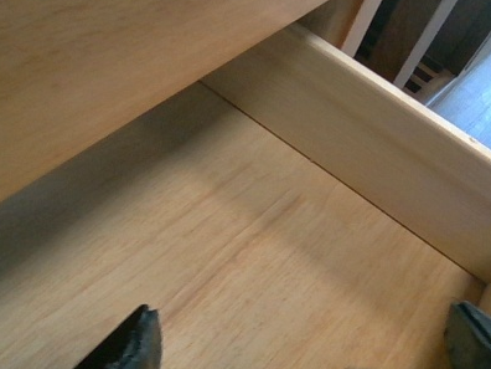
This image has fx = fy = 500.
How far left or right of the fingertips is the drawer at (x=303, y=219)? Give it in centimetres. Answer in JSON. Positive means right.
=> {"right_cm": 2}
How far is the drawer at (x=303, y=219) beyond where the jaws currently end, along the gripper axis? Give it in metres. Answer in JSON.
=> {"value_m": 0.18}
